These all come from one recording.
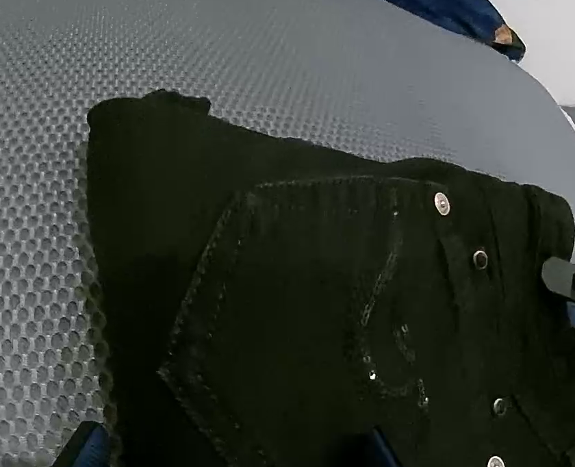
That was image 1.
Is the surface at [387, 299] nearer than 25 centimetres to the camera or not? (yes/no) yes
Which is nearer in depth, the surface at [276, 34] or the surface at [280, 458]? surface at [280, 458]
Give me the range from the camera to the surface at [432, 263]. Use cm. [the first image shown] 15.6
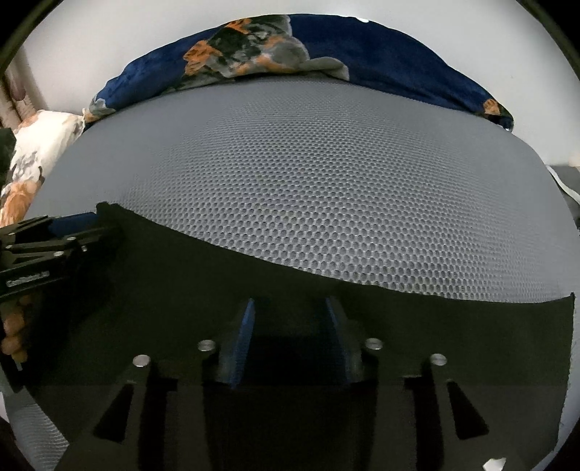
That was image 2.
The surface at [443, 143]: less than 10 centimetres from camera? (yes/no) no
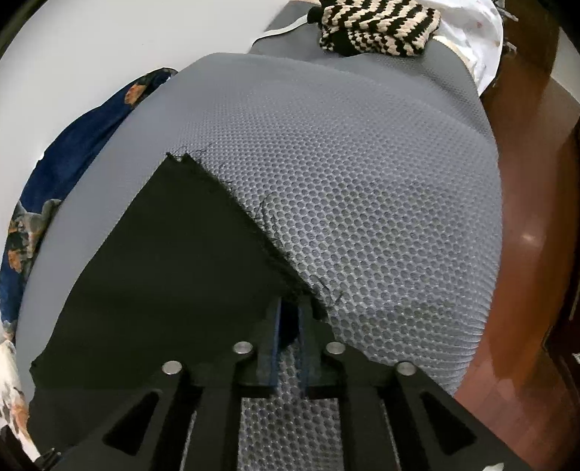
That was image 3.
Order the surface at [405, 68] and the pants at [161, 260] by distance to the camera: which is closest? pants at [161, 260]
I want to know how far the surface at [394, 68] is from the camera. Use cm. 28.7
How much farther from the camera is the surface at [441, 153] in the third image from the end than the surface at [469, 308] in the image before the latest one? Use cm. 18.4
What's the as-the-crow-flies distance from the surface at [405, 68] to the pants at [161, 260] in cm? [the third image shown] 45.2
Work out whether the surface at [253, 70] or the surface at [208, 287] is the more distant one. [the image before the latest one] surface at [253, 70]
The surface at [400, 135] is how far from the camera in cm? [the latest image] 16.4
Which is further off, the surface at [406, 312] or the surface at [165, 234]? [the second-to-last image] surface at [165, 234]
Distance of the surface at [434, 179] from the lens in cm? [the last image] 14.0
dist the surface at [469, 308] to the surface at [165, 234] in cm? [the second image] 23.8
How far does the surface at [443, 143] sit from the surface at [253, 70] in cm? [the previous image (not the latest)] 31.9
